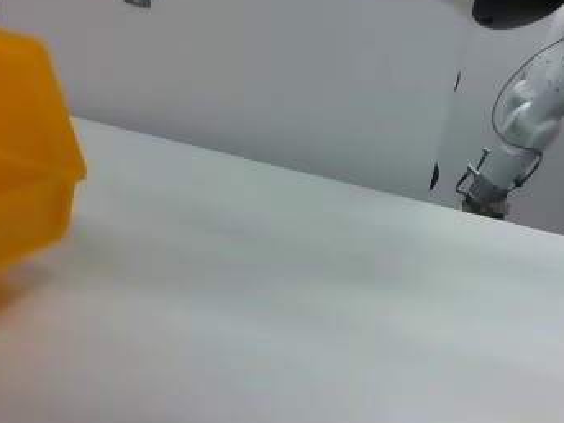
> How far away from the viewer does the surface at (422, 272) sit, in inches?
25.1 in from the camera.
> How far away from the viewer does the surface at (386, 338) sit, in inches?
20.8 in from the camera.
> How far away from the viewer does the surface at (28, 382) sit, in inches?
16.3 in from the camera.
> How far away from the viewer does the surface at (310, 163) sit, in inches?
33.1 in from the camera.
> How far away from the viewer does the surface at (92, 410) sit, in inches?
15.8 in from the camera.
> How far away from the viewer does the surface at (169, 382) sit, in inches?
17.2 in from the camera.
